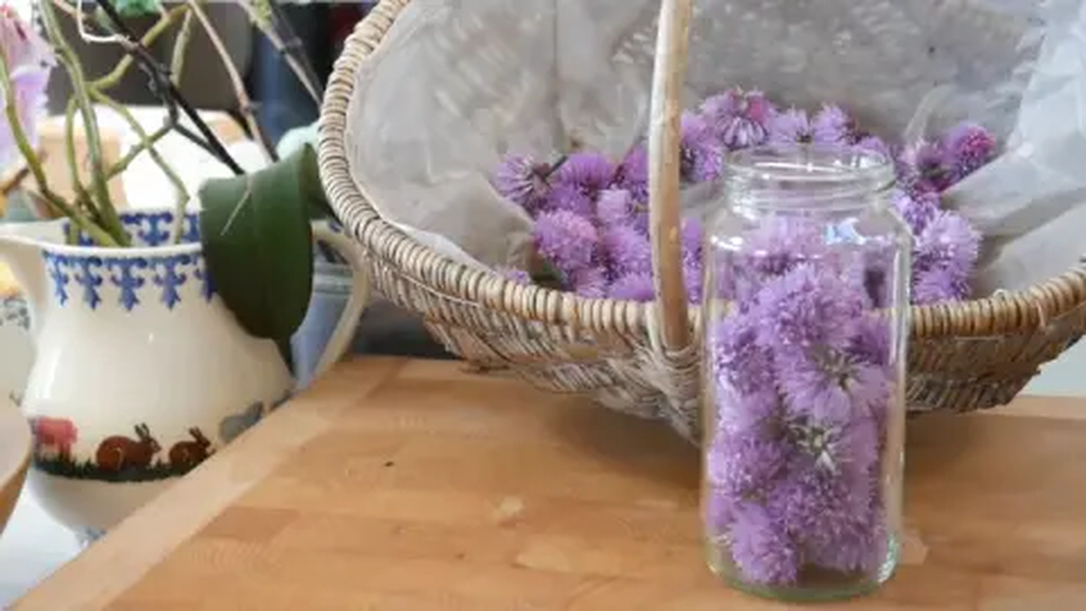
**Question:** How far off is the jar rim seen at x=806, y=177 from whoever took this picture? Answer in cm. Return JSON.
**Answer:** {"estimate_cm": 83.0}

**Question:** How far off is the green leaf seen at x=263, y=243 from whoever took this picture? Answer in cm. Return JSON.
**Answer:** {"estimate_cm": 101.9}

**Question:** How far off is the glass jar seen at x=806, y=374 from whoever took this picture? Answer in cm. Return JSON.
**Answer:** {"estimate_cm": 82.2}

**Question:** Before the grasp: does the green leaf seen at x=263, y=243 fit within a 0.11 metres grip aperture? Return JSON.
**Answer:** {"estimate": true}

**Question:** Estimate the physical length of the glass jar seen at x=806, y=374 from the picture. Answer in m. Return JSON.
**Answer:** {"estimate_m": 0.171}

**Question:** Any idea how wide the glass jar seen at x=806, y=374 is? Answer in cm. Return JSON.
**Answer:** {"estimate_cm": 7.4}

